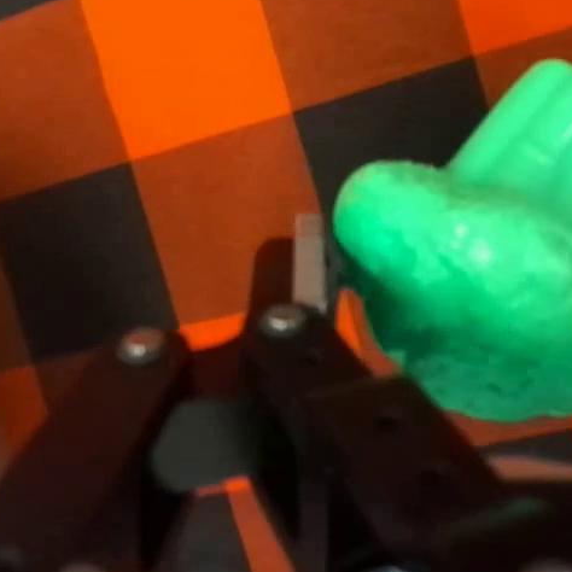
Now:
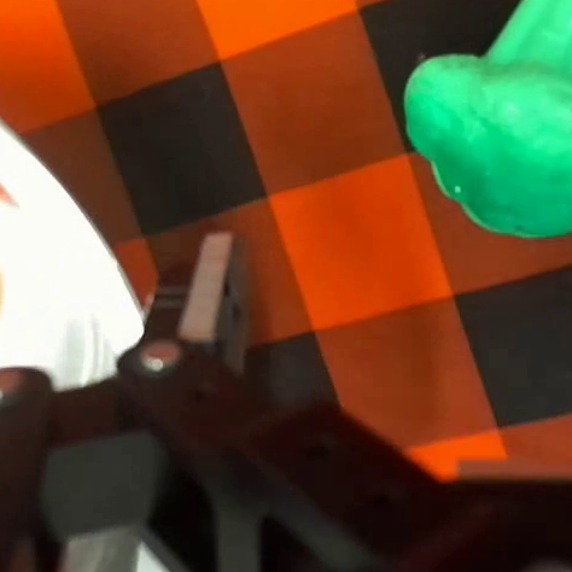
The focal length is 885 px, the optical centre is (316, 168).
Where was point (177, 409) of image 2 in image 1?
on the gripper
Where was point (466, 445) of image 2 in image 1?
out of view
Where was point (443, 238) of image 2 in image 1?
hidden
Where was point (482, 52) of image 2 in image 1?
[443, 163]
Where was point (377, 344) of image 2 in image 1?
hidden
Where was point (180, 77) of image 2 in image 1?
[83, 178]
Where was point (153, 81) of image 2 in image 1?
[52, 180]
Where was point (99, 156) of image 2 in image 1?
out of view
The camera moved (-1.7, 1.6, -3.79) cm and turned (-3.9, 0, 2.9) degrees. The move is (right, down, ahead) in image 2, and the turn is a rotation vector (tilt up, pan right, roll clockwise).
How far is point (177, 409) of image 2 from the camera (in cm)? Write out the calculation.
Same point in image 1: it moves with the camera, so can't triangulate
Estimated depth ≈ 10.6 cm
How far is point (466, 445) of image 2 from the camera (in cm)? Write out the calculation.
Same point in image 1: out of view, so can't triangulate
Estimated depth ≈ 24.8 cm
